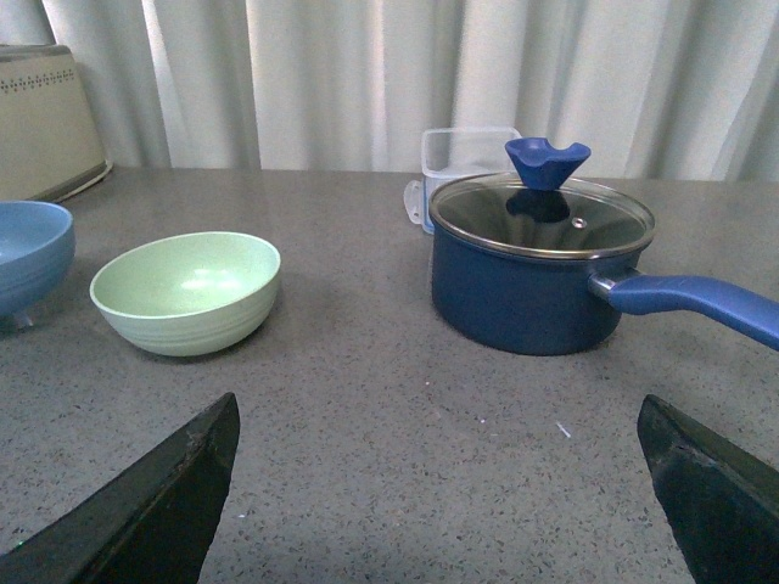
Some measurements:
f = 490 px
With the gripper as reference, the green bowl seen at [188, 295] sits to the left.
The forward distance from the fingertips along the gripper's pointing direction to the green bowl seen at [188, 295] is 28.8 cm.
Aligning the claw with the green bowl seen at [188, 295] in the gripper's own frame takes 18.5 cm left and 13.9 cm down.
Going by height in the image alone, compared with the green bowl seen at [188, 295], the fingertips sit lower.
